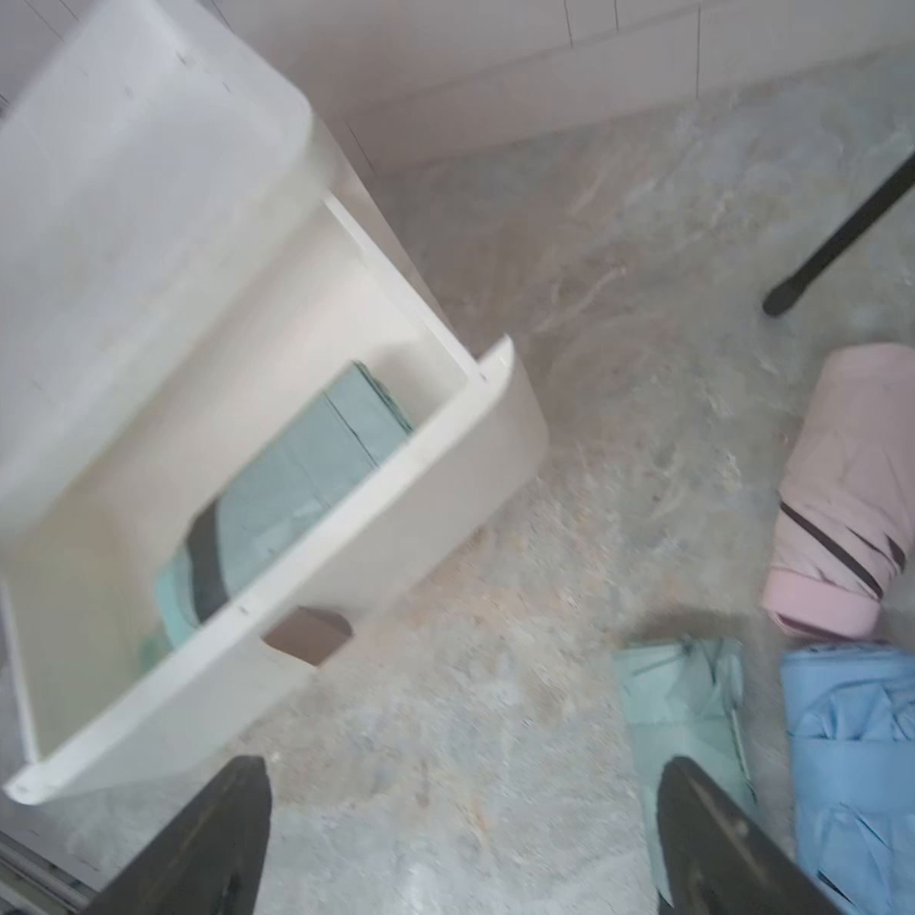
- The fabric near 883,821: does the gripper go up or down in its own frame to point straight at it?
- down
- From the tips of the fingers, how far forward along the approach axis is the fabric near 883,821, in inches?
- about 3.6 inches
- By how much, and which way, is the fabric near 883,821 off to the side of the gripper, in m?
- 0.202 metres to the right
